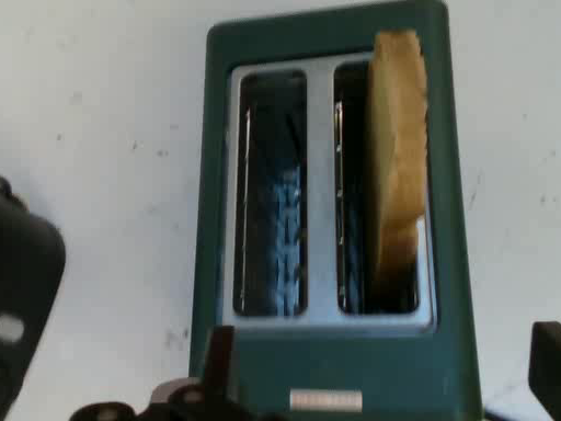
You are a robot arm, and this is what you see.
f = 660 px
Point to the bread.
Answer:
(397, 151)
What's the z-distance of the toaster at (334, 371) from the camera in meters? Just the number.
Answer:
0.282
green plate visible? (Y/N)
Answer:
N
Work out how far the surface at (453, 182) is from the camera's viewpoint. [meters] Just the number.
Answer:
0.302
